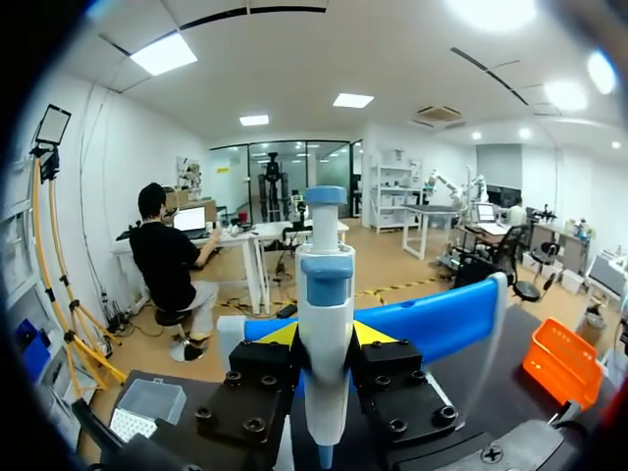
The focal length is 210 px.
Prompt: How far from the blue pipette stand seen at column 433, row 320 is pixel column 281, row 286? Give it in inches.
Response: 88.8 in.

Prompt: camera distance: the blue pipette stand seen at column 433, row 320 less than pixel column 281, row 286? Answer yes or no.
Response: Yes.

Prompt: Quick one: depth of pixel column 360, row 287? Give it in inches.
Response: 87.4 in.

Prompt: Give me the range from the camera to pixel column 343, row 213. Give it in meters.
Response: 5.913 m.

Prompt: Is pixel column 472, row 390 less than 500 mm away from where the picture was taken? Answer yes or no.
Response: Yes.

